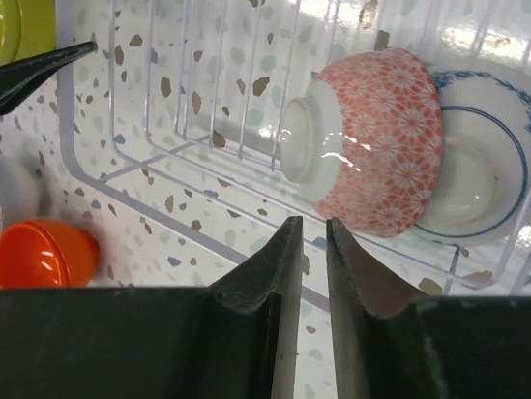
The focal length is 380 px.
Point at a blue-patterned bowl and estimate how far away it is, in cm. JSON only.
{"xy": [498, 115], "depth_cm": 19.1}
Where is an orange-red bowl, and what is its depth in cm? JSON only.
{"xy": [69, 260], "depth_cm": 42.2}
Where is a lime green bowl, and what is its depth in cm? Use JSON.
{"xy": [25, 1], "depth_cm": 36.5}
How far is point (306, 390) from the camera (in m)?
0.367
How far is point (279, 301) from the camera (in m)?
0.071
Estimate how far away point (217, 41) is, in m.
0.327
